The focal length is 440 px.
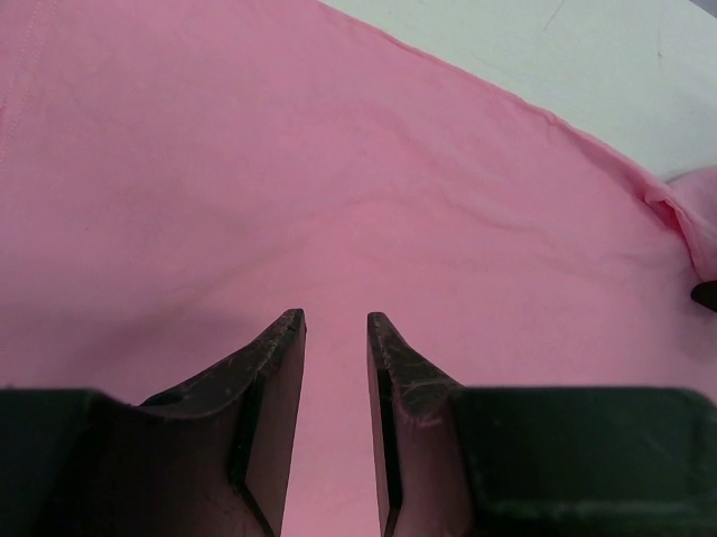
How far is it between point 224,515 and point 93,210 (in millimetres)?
190

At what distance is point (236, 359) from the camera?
0.100 m

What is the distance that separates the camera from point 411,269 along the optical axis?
0.874ft

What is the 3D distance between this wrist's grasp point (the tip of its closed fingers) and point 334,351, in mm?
101

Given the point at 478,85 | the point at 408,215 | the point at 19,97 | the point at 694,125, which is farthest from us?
the point at 694,125

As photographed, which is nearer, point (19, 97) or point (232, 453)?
point (232, 453)

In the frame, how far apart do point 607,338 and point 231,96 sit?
29.9cm

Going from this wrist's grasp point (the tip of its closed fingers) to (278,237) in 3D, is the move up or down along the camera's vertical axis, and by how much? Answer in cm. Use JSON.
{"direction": "up", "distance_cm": 3.6}

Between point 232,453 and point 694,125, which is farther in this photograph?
point 694,125

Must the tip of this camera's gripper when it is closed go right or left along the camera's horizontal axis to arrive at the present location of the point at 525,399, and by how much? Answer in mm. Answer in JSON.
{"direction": "right", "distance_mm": 19}

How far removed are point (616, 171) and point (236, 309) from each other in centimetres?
29.6

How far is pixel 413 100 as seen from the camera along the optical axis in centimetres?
27.6

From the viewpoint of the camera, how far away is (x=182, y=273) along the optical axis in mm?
223

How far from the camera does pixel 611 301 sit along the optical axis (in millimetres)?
318

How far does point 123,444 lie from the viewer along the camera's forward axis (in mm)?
41

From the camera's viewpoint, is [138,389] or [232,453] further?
[138,389]

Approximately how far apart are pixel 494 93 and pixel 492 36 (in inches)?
1.64

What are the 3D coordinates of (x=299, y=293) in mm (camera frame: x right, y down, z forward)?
(-28, 12, 243)

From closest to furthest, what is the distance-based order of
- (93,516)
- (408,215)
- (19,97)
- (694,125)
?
(93,516) < (19,97) < (408,215) < (694,125)

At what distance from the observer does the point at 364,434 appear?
248 mm

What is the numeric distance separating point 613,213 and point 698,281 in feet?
0.338

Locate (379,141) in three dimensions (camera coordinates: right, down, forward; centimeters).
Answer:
(1.8, -7.9, 26.6)

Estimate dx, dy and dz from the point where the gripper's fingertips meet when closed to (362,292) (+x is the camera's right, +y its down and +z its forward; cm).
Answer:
(1.3, -0.5, 10.5)

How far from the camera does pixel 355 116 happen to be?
0.262 meters

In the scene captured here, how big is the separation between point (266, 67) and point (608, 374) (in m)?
0.307

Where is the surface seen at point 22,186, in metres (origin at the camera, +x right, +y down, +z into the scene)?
(-0.152, -0.040, 0.203)

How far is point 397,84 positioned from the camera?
273 mm
